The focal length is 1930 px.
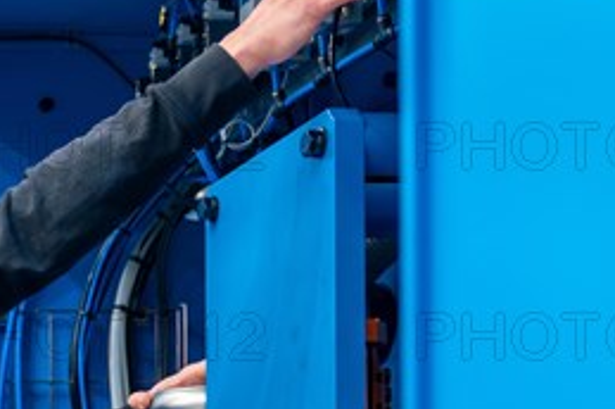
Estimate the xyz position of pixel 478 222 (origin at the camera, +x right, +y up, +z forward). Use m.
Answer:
(0.13, -0.01, 1.44)

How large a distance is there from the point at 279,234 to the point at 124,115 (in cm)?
25

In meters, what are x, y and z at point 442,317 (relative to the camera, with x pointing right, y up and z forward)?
(0.10, -0.08, 1.45)

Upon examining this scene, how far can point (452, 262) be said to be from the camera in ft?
4.75

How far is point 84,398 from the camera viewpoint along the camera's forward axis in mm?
3429

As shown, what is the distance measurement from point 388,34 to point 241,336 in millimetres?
373

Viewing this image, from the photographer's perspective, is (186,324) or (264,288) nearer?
(264,288)

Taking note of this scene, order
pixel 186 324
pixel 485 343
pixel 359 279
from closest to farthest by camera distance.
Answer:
pixel 485 343
pixel 359 279
pixel 186 324

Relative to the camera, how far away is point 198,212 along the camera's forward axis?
229cm

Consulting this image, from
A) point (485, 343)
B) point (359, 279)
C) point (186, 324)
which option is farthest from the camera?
point (186, 324)

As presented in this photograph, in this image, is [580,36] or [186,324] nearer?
[580,36]

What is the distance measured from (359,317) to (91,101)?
1900 millimetres

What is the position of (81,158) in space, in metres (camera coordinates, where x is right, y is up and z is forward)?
(-0.21, 0.04, 1.79)

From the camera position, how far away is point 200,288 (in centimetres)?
349

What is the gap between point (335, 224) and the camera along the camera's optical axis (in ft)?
5.75

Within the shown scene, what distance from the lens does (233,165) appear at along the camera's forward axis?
9.82 feet

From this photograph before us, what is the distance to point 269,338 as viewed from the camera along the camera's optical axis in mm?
1977

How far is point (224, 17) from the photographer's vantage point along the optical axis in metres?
2.81

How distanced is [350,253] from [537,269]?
34 centimetres

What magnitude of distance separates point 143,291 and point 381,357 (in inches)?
60.7

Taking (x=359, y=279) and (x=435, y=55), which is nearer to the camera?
(x=435, y=55)

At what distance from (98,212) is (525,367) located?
51cm

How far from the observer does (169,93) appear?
5.80 ft
